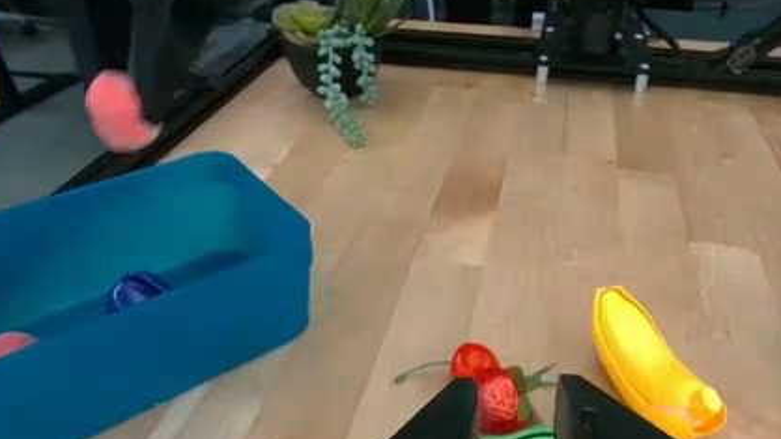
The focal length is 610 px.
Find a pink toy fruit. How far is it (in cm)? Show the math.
Location: (124, 131)
Endpoints: (92, 126), (139, 100)
Span in pixels = √((139 - 92)² + (126 - 100)²) = 54 px
Physical span ≈ 2.3 cm
Depth = focal length × physical span / span in pixels = 610 × 2.3 / 54 = 26.0 cm
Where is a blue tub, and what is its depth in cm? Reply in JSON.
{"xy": [6, 271], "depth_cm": 33.4}
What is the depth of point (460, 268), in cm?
39.6
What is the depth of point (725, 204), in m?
0.468
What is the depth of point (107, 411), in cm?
28.5
